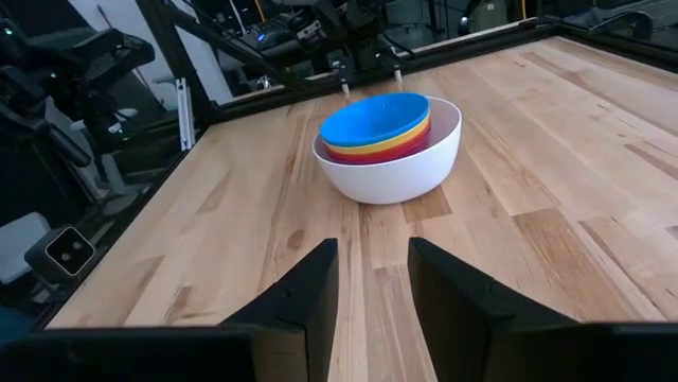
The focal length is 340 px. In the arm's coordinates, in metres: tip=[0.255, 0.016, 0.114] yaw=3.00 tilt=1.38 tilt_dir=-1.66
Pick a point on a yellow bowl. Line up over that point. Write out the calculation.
Yellow bowl: pixel (410, 134)
Going straight down, the gripper lands: below the picture
Gap right in the picture ≈ 0.035 m
Gap up in the picture ≈ 0.227 m
Picture right, in the arm's axes = (cos(yaw), sin(yaw)) = (cos(3.00), sin(3.00)) = (-0.990, 0.141)
Picture up, in the arm's axes = (-sin(yaw), cos(yaw)) = (-0.141, -0.990)
Move = gap right * picture right + gap up * picture up = 0.035 * (-0.990, 0.141) + 0.227 * (-0.141, -0.990) = (-0.067, -0.220) m
Target = tip + move = (0.255, 0.016) + (-0.067, -0.220) = (0.188, -0.204) m
Distance to move = sqrt((-0.067)^2 + (-0.220)^2) = 0.230 m
Lined up to begin with (within 0.02 m)? 0.230 >= 0.02, so no
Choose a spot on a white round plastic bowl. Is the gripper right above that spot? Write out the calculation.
White round plastic bowl: pixel (382, 184)
Going straight down, the gripper lands: below the picture
Gap right in the picture ≈ -0.001 m
Gap up in the picture ≈ 0.198 m
Picture right, in the arm's axes = (cos(yaw), sin(yaw)) = (cos(3.00), sin(3.00)) = (-0.990, 0.141)
Picture up, in the arm's axes = (-sin(yaw), cos(yaw)) = (-0.141, -0.990)
Move = gap right * picture right + gap up * picture up = -0.001 * (-0.990, 0.141) + 0.198 * (-0.141, -0.990) = (-0.027, -0.196) m
Target = tip + move = (0.255, 0.016) + (-0.027, -0.196) = (0.228, -0.180) m
Distance to move = sqrt((-0.027)^2 + (-0.196)^2) = 0.198 m
Lined up (within 0.02 m)? 0.198 >= 0.02, so no
